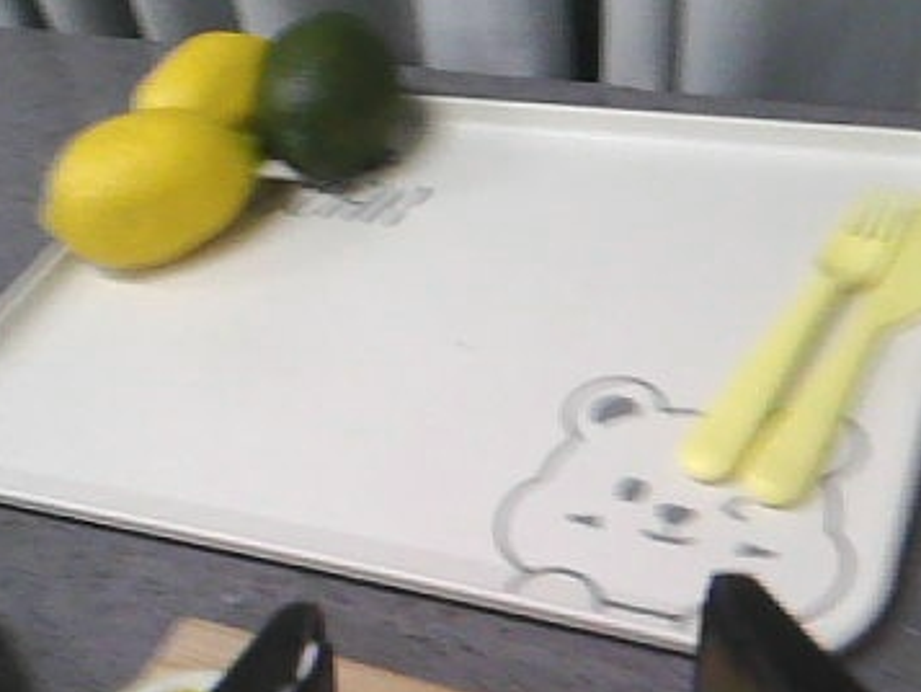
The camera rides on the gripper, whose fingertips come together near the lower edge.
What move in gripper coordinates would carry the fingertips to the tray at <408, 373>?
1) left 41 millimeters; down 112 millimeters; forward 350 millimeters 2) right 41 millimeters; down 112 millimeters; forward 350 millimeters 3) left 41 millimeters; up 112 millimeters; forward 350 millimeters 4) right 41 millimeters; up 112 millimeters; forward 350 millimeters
1
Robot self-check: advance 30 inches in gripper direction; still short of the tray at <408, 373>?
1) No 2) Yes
1
